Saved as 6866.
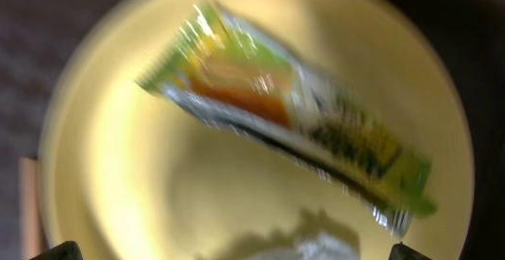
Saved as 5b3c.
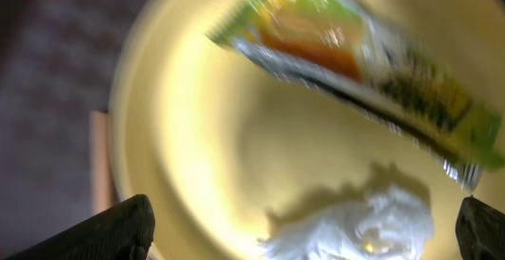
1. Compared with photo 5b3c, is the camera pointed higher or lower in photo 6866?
higher
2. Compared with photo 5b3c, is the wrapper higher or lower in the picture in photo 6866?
lower
